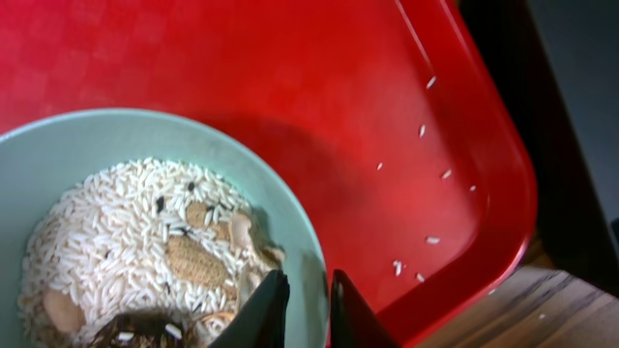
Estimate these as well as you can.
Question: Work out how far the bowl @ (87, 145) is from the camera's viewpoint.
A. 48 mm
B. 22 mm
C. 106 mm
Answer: C

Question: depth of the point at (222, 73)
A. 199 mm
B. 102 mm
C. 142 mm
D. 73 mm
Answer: C

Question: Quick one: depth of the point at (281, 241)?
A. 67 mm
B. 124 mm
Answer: B

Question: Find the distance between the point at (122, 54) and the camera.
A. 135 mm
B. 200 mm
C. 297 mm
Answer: A

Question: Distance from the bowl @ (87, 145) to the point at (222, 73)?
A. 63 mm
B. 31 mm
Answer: A

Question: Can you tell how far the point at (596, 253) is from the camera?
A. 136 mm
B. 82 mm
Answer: A

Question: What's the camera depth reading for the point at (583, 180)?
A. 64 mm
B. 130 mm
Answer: B

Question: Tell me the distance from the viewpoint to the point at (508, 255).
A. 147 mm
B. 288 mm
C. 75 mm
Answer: A

